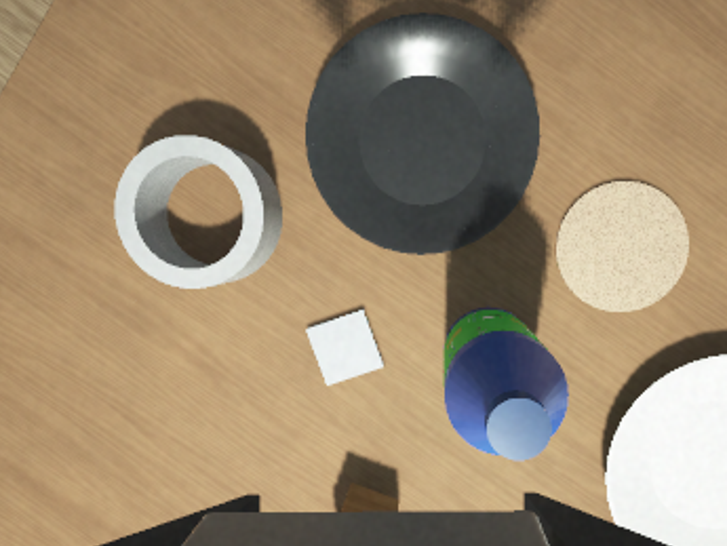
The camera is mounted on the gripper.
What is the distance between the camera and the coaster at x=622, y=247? 41 centimeters
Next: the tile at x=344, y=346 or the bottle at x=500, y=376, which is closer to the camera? the bottle
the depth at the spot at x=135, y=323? 47 centimeters
